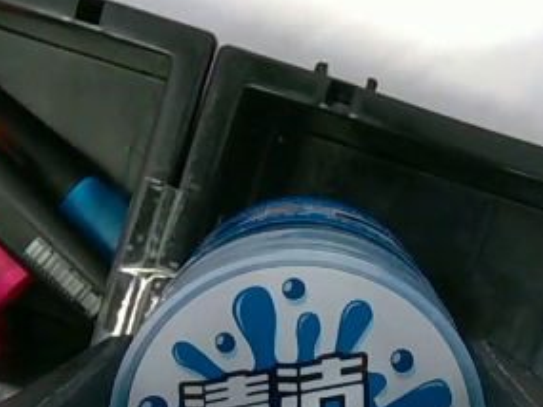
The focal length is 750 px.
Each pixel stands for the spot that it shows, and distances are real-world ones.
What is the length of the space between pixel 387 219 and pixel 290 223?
0.491 ft

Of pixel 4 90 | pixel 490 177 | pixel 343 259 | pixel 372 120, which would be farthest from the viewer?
pixel 4 90

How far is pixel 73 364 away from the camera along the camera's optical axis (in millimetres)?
127

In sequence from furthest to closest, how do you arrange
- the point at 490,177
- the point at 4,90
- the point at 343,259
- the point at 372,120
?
the point at 4,90 > the point at 490,177 > the point at 372,120 > the point at 343,259

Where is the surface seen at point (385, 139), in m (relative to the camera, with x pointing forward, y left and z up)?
(0.212, -0.032, 0.018)

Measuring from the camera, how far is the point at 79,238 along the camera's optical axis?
26.2 centimetres

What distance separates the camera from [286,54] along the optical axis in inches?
11.15

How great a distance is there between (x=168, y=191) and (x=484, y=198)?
0.126 metres

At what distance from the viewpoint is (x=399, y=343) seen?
11.8 cm

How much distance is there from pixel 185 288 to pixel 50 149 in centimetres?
17.0

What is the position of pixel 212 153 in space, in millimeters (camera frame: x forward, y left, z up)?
(206, 16, 13)

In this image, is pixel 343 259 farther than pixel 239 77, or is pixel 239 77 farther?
pixel 239 77

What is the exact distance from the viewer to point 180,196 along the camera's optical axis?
0.207 m

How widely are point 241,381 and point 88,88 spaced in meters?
0.192

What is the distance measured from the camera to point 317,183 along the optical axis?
280 millimetres

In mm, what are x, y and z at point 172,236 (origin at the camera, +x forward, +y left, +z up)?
(207, 27, -9)

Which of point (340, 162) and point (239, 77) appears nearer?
point (239, 77)

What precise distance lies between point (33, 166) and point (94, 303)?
0.053m

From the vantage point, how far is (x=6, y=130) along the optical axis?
10.67 inches

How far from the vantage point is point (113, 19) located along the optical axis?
0.208 metres

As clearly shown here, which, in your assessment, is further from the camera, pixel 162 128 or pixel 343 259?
pixel 162 128

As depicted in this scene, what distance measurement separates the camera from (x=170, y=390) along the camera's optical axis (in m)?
0.121

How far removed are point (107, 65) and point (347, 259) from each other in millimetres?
193
